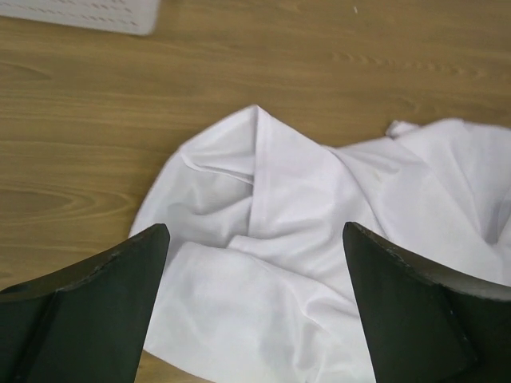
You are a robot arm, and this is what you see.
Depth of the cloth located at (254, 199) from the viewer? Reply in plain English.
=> Along the camera's viewing axis, the cloth located at (254, 199) is 36.0 cm out.
